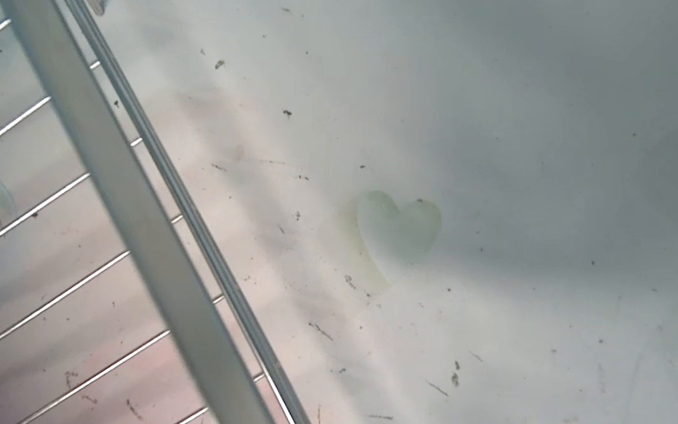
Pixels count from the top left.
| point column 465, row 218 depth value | 0.17 m |
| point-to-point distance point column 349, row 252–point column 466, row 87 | 0.08 m |
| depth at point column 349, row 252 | 0.17 m |
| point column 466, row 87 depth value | 0.18 m |
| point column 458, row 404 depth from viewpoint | 0.16 m |
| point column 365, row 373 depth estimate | 0.16 m |
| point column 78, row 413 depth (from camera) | 0.17 m |
